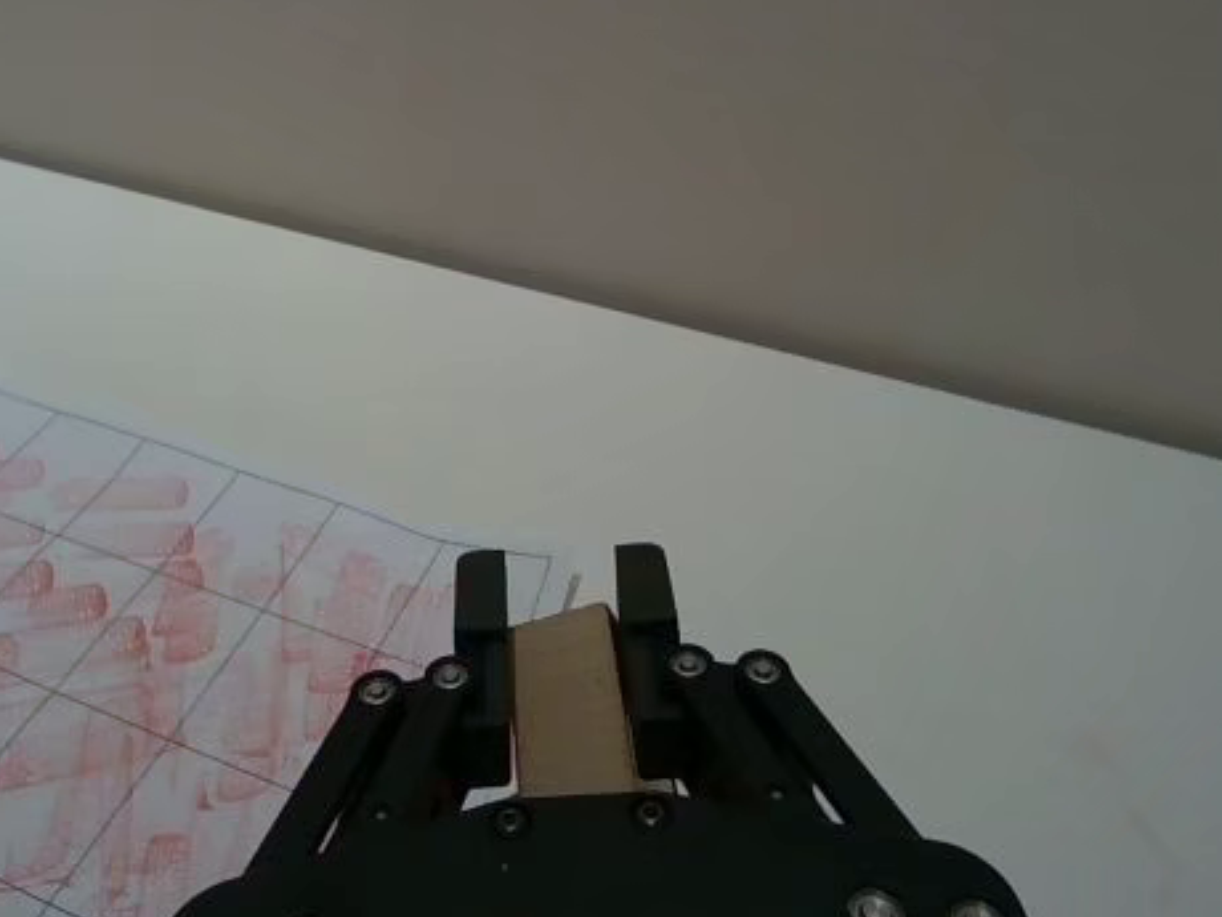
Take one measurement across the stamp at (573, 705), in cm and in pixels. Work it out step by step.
Actual size ≈ 1.6 cm
Endpoints: (514, 716), (623, 696)
Apparent size = √((623 - 514)² + (716 - 696)²) = 111 px
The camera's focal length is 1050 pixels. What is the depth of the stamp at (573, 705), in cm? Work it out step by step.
Distance = focal length × actual size / apparent size = 1050 × 1.6 / 111 = 15.1 cm
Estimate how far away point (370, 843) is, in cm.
10.9
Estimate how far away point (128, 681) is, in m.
0.267
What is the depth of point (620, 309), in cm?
39.3
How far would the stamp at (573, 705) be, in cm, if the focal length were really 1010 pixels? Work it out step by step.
Distance = focal length × actual size / apparent size = 1010 × 1.6 / 111 = 14.6 cm
